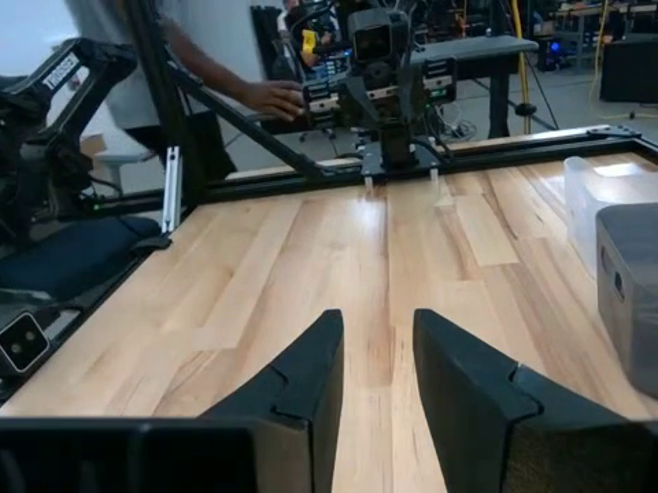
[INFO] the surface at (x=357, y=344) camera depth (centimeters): 38
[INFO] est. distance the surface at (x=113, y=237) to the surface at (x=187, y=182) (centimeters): 16
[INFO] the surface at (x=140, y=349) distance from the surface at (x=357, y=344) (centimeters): 21
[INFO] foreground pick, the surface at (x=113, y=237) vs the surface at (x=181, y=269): surface at (x=181, y=269)
